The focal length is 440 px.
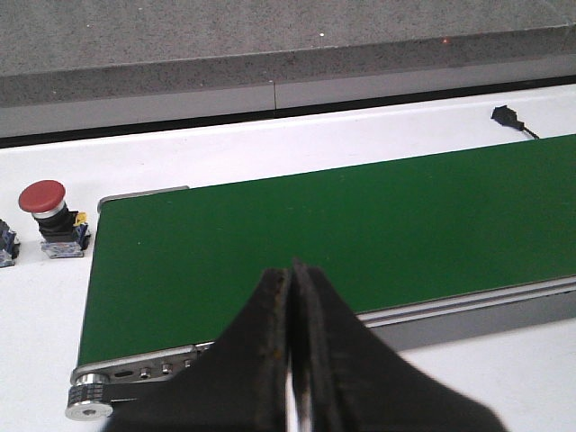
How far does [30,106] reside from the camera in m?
0.526

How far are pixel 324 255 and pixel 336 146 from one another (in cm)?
23.0

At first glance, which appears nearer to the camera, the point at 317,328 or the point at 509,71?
the point at 317,328

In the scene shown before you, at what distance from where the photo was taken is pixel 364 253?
1.137ft

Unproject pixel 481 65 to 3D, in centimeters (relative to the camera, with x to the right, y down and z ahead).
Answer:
(25.6, -17.4, 59.0)

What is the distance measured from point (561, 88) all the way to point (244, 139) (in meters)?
0.451

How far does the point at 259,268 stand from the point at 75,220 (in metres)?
0.201

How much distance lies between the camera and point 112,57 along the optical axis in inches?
20.20

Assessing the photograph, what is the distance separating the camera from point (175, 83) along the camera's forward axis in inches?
20.77

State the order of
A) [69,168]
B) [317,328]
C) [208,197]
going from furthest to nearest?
1. [69,168]
2. [208,197]
3. [317,328]

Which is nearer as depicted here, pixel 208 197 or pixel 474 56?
pixel 208 197

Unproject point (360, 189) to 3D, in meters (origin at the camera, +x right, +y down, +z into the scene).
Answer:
(0.064, -0.006, 0.396)

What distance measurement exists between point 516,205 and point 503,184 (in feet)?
0.087

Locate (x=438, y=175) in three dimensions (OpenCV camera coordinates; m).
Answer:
(0.138, -0.019, 0.407)

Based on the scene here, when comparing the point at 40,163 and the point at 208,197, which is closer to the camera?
the point at 208,197

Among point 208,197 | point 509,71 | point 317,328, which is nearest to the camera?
point 317,328

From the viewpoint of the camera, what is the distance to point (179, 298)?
323 mm

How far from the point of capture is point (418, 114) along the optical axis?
589mm

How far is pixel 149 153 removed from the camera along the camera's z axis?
0.542m

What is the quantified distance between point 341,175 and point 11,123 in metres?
0.413

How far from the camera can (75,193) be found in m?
0.497

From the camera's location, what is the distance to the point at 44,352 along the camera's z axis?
1.206 ft

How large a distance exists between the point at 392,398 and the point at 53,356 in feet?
1.247
